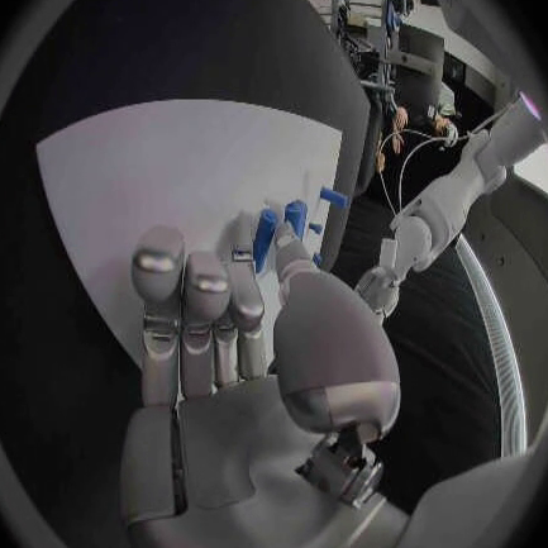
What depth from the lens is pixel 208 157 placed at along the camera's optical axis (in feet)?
0.30

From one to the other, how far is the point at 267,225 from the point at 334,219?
39.3cm

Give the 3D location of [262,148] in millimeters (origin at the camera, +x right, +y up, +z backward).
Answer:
(-9, 83, -127)

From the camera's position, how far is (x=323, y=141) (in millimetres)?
213

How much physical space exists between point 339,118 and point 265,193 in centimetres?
23.7

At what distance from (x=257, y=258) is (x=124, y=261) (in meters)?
0.11

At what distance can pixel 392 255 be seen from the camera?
1.108 feet

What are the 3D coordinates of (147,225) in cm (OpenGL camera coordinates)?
(-6.9, 2.2, -7.6)

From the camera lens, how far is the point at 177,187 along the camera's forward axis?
8.3 centimetres

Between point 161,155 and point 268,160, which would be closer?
point 161,155

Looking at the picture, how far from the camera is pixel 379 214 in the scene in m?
2.17

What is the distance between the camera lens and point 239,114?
0.320 ft

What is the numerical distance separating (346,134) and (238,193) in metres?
0.33

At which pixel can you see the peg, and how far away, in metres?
(268,236), 0.142 metres

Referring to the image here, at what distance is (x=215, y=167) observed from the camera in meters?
0.10

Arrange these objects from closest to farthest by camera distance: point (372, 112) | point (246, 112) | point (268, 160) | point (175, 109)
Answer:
1. point (175, 109)
2. point (246, 112)
3. point (268, 160)
4. point (372, 112)

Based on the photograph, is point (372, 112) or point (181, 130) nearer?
point (181, 130)

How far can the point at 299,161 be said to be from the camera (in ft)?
0.58
